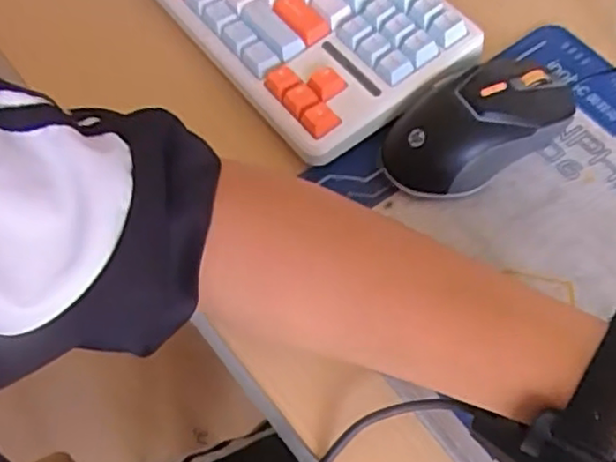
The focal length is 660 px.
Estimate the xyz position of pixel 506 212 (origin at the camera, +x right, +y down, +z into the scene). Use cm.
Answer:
(11.7, -0.9, 38.9)

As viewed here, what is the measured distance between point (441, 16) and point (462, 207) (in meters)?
0.119

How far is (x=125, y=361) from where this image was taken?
3.671 feet

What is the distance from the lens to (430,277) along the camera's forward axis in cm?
25.8

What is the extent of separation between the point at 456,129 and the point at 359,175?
62 mm

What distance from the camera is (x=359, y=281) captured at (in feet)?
0.882

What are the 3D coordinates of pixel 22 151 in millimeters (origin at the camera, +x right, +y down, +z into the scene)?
(-111, -30, 265)

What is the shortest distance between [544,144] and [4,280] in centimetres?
31.1

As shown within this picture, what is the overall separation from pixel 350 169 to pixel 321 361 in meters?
0.126

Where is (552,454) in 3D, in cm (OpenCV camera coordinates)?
(8.7, 8.0, 22.5)

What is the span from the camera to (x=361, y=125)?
405mm

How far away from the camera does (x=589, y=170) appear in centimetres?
39.5

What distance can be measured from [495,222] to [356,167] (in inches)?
3.48

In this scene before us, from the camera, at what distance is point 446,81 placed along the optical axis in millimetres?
403

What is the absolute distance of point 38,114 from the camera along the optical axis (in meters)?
0.271

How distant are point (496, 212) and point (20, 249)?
0.260 m

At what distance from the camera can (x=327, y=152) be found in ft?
1.318

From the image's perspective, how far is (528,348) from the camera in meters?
0.229
